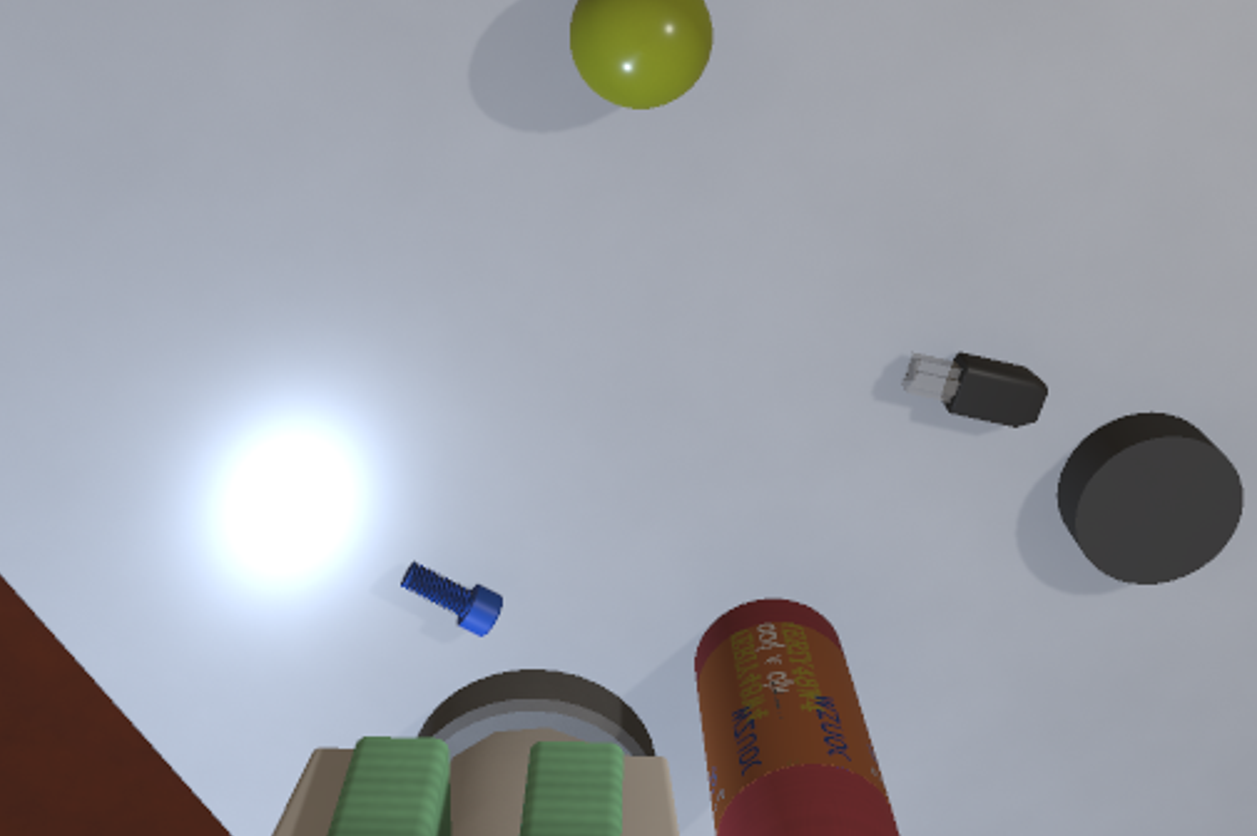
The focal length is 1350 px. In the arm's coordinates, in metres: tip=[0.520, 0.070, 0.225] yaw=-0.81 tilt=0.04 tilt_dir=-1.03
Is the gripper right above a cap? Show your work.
Cap: pixel (1148, 498)
Going straight down, the gripper lands at: (559, 70)
Error right in the image ≈ 0.191 m
Error up in the image ≈ -0.131 m
Image right, in the arm's axes = (cos(yaw), sin(yaw)) = (cos(-0.81), sin(-0.81)) = (0.689, -0.724)
Image up, in the arm's axes = (-sin(yaw), cos(yaw)) = (0.724, 0.689)
Move = error right × image right + error up × image up = 0.191 × (0.689, -0.724) + (-0.131) × (0.724, 0.689) = (0.037, -0.229) m
Goal = tip + move = (0.520, 0.070) + (0.037, -0.229) = (0.557, -0.159) m
Distance to move = √(0.037² + (-0.229)²) = 0.232 m
Lined up (within 0.02 m)? 0.232 ≥ 0.02, so no
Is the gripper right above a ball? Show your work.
Ball: pixel (640, 36)
Going straight down, the gripper lands at: (559, 70)
Error right in the image ≈ 0.022 m
Error up in the image ≈ 0.017 m
Image right, in the arm's axes = (cos(yaw), sin(yaw)) = (cos(-0.81), sin(-0.81)) = (0.689, -0.724)
Image up, in the arm's axes = (-sin(yaw), cos(yaw)) = (0.724, 0.689)
Move = error right × image right + error up × image up = 0.022 × (0.689, -0.724) + 0.017 × (0.724, 0.689) = (0.027, -0.004) m
Goal = tip + move = (0.520, 0.070) + (0.027, -0.004) = (0.547, 0.066) m
Distance to move = √(0.027² + (-0.004)²) = 0.027 m
Lined up (within 0.02 m)? 0.027 ≥ 0.02, so no
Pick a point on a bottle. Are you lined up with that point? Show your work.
Bottle: pixel (795, 784)
Going straight down, the gripper lands at: (559, 70)
Error right in the image ≈ 0.069 m
Error up in the image ≈ -0.182 m
Image right, in the arm's axes = (cos(yaw), sin(yaw)) = (cos(-0.81), sin(-0.81)) = (0.689, -0.724)
Image up, in the arm's axes = (-sin(yaw), cos(yaw)) = (0.724, 0.689)
Move = error right × image right + error up × image up = 0.069 × (0.689, -0.724) + (-0.182) × (0.724, 0.689) = (-0.084, -0.175) m
Goal = tip + move = (0.520, 0.070) + (-0.084, -0.175) = (0.436, -0.105) m
Distance to move = √((-0.084)² + (-0.175)²) = 0.194 m
Lined up (within 0.02 m)? 0.194 ≥ 0.02, so no
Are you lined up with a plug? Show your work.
Plug: pixel (979, 386)
Going straight down, the gripper lands at: (559, 70)
Error right in the image ≈ 0.133 m
Error up in the image ≈ -0.094 m
Image right, in the arm's axes = (cos(yaw), sin(yaw)) = (cos(-0.81), sin(-0.81)) = (0.689, -0.724)
Image up, in the arm's axes = (-sin(yaw), cos(yaw)) = (0.724, 0.689)
Move = error right × image right + error up × image up = 0.133 × (0.689, -0.724) + (-0.094) × (0.724, 0.689) = (0.024, -0.161) m
Goal = tip + move = (0.520, 0.070) + (0.024, -0.161) = (0.544, -0.091) m
Distance to move = √(0.024² + (-0.161)²) = 0.163 m
Lined up (within 0.02 m)? 0.163 ≥ 0.02, so no
